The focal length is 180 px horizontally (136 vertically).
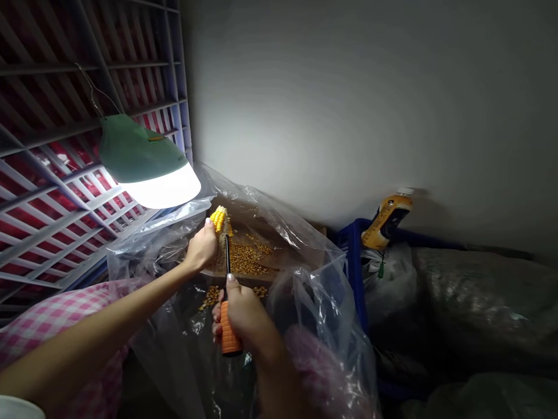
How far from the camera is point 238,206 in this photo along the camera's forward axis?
593 mm

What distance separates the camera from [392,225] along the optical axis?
0.49m

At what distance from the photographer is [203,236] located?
31.5 cm

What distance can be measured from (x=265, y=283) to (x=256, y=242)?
288mm

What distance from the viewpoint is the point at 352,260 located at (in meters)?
0.47

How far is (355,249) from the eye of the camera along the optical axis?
496mm

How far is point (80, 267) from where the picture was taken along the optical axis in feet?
0.87

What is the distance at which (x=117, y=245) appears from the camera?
0.859 ft

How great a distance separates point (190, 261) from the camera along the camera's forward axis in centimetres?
27.7

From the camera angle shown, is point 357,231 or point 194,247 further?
point 357,231

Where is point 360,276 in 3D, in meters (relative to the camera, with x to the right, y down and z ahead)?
(0.181, 0.201, 0.439)

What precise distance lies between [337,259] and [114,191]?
1.376ft

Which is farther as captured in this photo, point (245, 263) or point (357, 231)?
point (245, 263)

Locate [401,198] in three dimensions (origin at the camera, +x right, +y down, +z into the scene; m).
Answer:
(0.290, -0.035, 0.473)

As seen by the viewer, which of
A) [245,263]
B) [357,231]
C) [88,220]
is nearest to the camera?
[88,220]

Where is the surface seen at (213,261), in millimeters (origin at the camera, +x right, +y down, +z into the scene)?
(-117, 124, 316)

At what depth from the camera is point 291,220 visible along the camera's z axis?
0.48 meters

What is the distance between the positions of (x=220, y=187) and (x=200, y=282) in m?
0.36

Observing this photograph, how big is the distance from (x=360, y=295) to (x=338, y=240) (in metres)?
0.26

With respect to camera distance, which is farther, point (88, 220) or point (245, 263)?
point (245, 263)

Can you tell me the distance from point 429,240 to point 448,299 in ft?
0.83

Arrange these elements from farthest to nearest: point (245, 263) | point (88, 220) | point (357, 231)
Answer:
point (245, 263), point (357, 231), point (88, 220)

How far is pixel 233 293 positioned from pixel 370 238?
0.41m
